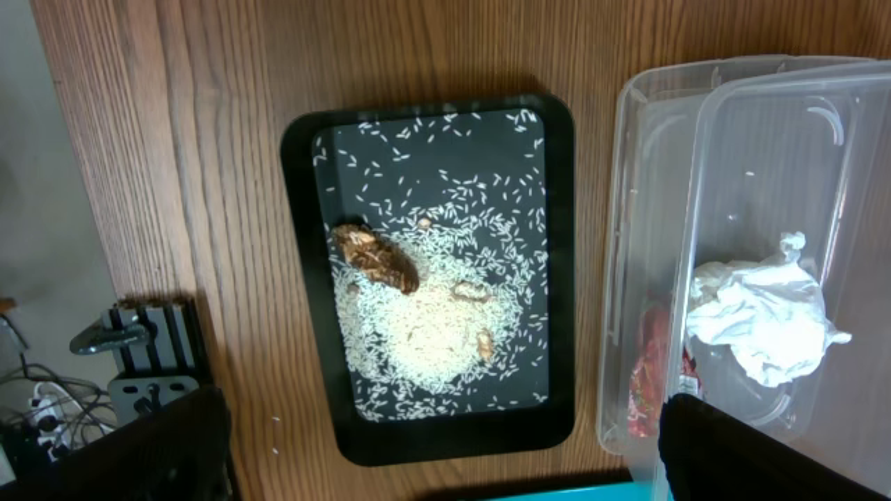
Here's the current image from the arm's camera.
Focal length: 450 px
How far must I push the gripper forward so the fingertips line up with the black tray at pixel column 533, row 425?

21.7 cm.

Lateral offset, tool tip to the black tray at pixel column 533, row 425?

7.5 cm right.

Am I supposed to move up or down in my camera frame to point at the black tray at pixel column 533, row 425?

Down.

